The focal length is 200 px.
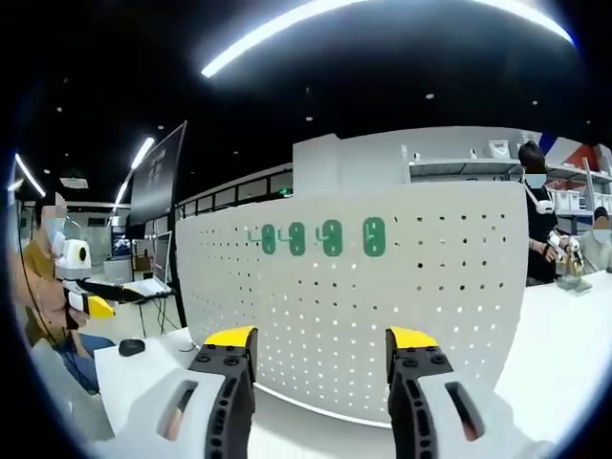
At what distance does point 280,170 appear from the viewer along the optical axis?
3.873 meters

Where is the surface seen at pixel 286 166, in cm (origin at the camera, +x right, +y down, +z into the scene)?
(-61.7, -134.7, 380.7)

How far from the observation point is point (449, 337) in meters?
0.179

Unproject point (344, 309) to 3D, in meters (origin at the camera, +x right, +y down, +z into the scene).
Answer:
(0.034, 0.094, 0.242)

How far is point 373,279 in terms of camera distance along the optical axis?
8.87 inches

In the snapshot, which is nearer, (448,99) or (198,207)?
(448,99)

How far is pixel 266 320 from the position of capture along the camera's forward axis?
12.05 inches

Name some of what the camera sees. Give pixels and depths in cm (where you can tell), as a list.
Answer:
- dark screen (158,177): 61.4 cm
- person (540,225)

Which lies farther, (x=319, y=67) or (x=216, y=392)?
(x=319, y=67)

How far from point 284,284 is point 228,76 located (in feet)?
7.957

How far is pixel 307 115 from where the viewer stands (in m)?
2.444

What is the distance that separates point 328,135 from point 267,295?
9.794ft

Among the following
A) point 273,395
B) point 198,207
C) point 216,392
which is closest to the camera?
point 216,392

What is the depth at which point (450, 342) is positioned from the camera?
17.8 centimetres

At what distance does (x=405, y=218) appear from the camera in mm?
207

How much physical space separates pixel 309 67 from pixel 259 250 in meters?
2.201

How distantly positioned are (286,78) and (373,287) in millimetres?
2397

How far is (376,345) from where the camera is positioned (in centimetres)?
22.2
